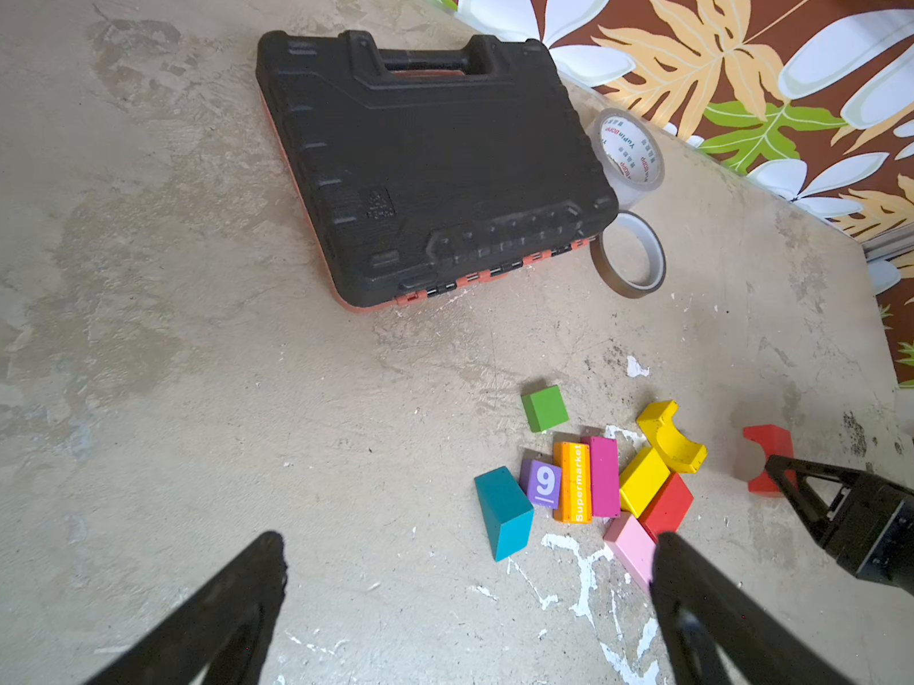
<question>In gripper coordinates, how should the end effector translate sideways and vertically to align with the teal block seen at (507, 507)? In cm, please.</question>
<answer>In the tool frame, pointing the fingers straight at the teal block seen at (507, 507) calls for a shift of 3.0 cm right and 14.0 cm down.</answer>
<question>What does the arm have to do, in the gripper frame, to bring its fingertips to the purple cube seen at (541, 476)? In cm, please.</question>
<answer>Using the gripper's own axes, the move from the fingertips to the purple cube seen at (541, 476) is 5.9 cm right, 13.8 cm down and 16.2 cm forward.</answer>
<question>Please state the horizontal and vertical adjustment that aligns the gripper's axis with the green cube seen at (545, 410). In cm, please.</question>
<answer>The in-plane displacement from the gripper axis to the green cube seen at (545, 410) amounts to 6.7 cm right and 10.7 cm down.</answer>
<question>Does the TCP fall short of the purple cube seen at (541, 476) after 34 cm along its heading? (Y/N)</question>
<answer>N</answer>
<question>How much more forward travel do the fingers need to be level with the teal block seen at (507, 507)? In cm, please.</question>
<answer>Estimated 13.7 cm.</answer>
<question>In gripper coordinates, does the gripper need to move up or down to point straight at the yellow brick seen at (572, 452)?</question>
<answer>To aim directly at the yellow brick seen at (572, 452), the end effector must shift, in its own frame, down.</answer>
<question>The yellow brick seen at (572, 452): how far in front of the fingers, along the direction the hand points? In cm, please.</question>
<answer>Estimated 18.4 cm.</answer>
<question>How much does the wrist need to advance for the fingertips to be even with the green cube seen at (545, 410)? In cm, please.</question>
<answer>Roughly 20.1 cm.</answer>
